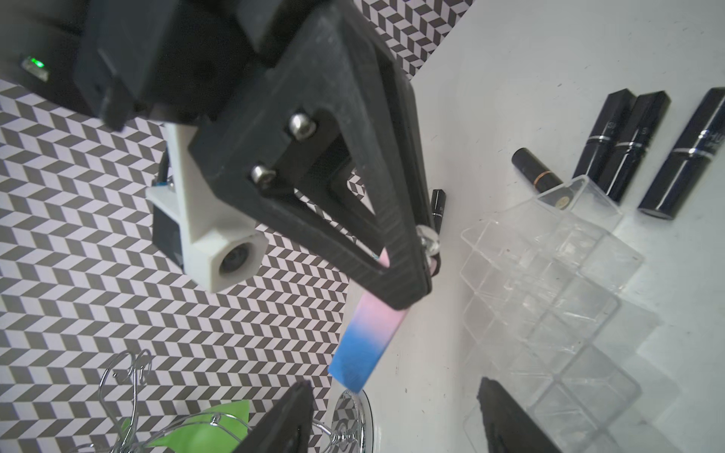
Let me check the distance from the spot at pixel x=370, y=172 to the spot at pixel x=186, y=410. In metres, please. ~0.660 m
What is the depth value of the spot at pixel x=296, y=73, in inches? 2.6 in or so.
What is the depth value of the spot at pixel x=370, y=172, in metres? 0.074 m.
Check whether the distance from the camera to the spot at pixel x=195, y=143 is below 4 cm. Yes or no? no
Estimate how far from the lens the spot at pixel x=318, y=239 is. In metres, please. 0.087 m, roughly.
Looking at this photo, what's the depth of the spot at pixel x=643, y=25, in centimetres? About 20.7 cm from the camera.
